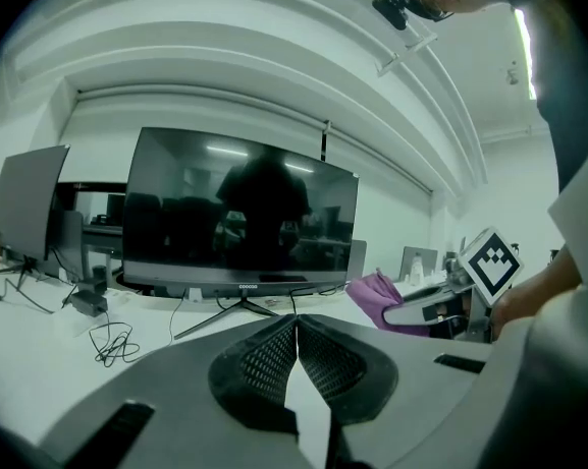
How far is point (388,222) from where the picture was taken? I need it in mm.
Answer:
1208mm
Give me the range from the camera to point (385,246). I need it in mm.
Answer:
1203mm
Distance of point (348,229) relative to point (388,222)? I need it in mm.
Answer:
1002mm
